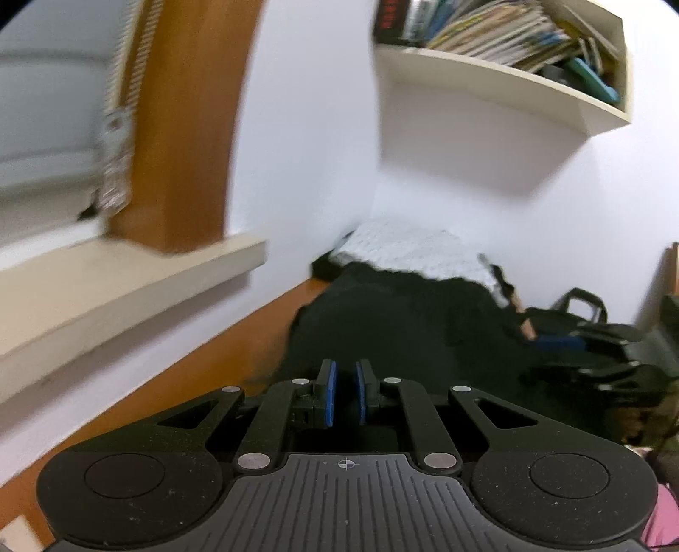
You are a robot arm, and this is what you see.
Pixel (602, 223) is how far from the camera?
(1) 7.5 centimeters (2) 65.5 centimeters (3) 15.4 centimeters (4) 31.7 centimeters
(2)

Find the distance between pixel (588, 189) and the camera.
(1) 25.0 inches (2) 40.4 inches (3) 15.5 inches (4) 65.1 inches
(1)

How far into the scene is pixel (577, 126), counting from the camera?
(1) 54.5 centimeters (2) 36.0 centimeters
(1)

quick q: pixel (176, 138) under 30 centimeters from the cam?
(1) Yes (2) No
(1)

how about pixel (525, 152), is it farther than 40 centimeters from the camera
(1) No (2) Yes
(2)

